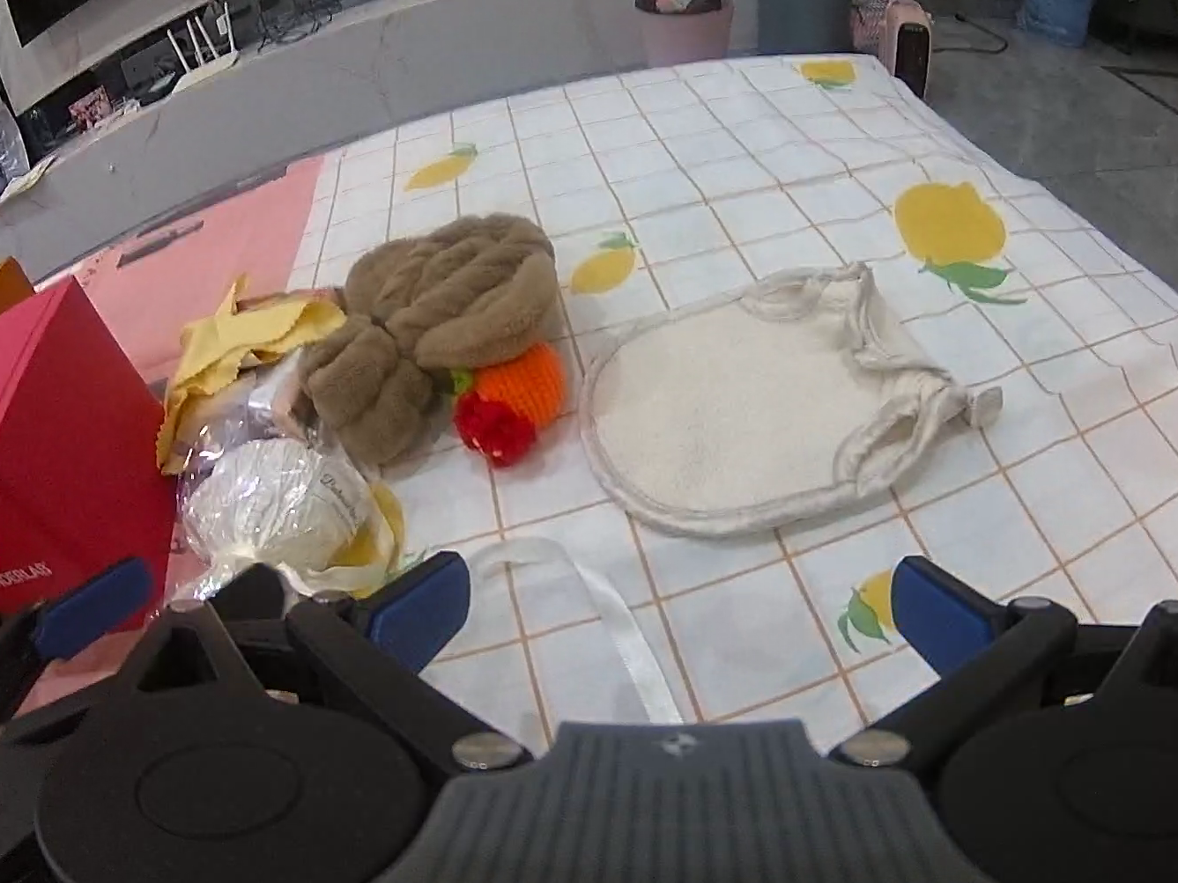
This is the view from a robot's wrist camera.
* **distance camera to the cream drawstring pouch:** 26.9 cm
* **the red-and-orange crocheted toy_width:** 4.6 cm
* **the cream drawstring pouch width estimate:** 13.7 cm
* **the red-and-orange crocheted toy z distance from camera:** 24.2 cm
